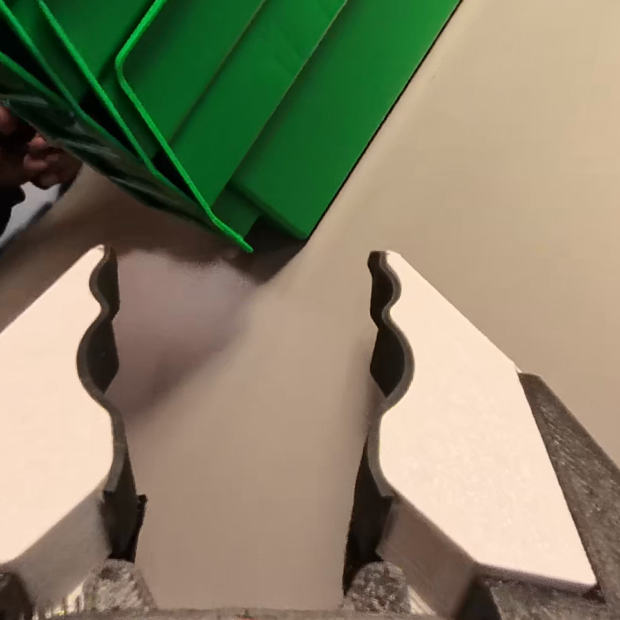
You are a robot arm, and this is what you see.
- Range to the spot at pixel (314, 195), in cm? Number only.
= 20.4
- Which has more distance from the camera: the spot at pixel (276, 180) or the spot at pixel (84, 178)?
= spot at pixel (84, 178)
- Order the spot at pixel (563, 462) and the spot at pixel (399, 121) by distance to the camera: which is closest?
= spot at pixel (563, 462)
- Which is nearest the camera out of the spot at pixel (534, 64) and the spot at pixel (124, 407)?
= spot at pixel (534, 64)
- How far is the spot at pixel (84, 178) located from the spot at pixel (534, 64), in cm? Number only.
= 32.0
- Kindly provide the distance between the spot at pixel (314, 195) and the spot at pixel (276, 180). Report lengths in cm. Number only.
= 2.1
